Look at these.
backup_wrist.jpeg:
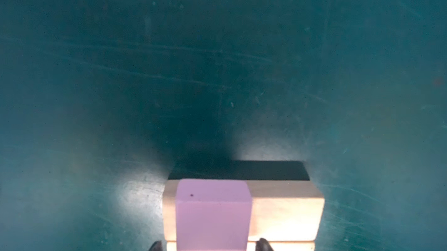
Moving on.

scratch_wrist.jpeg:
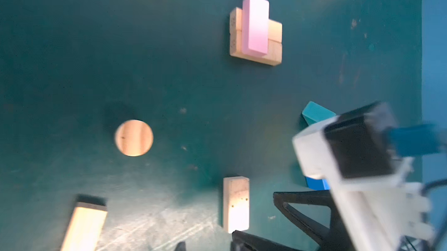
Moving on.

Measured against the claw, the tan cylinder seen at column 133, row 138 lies left.
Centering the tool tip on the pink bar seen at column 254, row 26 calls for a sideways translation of 5.8 cm right.
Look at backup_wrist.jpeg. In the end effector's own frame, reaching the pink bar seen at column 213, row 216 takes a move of 0.2 cm right, 2.3 cm up and 0.4 cm back.
